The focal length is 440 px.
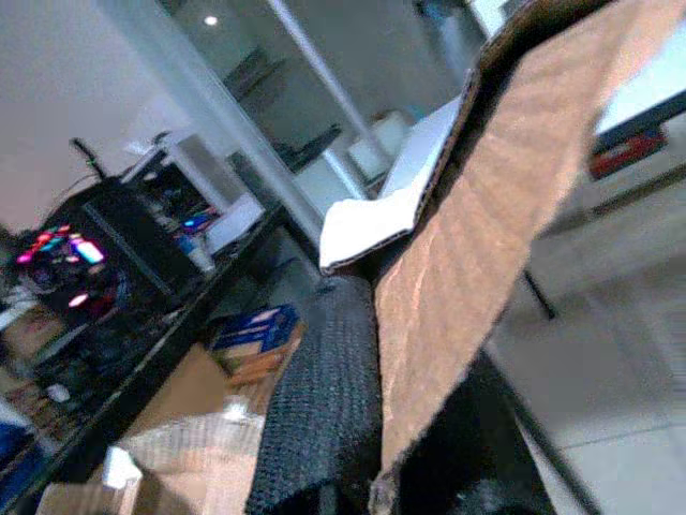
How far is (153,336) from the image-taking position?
1.177 meters

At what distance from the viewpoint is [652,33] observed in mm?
56

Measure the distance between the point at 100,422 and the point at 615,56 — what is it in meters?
1.131

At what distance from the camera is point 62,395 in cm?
100.4

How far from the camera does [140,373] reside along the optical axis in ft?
3.478

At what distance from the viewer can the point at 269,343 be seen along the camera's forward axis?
52.46 inches

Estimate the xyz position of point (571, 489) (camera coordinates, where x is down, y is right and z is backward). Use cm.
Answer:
(45.1, 43.6, -82.3)

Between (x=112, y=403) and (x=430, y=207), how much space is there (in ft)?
3.654

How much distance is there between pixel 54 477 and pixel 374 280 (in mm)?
1052

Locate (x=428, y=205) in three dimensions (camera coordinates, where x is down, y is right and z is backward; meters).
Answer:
(-0.008, 0.015, -0.076)

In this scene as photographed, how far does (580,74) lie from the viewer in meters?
0.064

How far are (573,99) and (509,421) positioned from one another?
49mm

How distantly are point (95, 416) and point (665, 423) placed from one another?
121.3 centimetres

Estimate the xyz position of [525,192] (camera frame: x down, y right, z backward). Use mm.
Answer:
(-9, 27, -64)

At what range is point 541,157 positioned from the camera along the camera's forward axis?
0.064 meters

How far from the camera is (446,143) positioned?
70 mm

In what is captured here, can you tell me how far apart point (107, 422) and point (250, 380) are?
32.5cm

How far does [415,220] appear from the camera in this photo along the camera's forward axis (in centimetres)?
7.6
